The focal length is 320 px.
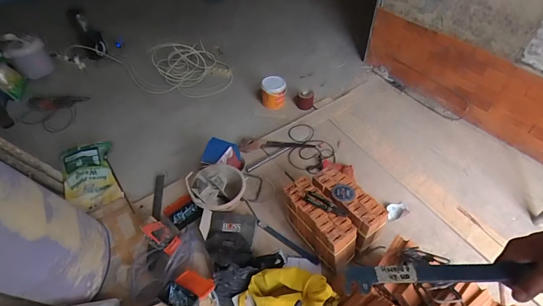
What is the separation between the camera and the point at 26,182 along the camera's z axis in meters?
1.137

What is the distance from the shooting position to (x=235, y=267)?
4.079ft

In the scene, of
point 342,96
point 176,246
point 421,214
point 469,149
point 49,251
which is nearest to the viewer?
point 49,251

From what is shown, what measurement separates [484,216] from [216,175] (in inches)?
51.18

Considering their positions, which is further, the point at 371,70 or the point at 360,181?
the point at 371,70

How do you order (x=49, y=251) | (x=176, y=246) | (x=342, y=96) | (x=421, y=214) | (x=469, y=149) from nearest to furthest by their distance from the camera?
(x=49, y=251)
(x=176, y=246)
(x=421, y=214)
(x=469, y=149)
(x=342, y=96)

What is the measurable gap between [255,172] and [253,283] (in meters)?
0.639

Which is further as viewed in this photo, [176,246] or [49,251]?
[176,246]

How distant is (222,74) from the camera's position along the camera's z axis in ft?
7.335

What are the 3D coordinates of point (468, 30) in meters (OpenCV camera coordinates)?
(1.077, -0.669, 1.778)

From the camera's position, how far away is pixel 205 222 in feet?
4.726

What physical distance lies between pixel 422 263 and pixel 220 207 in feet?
2.744

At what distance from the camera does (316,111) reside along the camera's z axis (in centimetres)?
207.0

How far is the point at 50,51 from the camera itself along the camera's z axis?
7.558 feet

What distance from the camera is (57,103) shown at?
214.6 centimetres

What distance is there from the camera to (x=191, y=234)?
1399 mm

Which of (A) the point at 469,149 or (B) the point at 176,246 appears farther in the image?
(A) the point at 469,149

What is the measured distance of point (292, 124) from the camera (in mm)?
1988

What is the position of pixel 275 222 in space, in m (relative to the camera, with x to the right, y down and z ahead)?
(0.017, 0.334, 1.557)

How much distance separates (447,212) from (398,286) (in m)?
0.659

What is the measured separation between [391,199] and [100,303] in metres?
1.357

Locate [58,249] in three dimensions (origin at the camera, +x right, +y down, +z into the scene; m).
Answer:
(-0.746, 0.339, 1.128)

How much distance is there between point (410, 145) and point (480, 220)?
53.4 cm
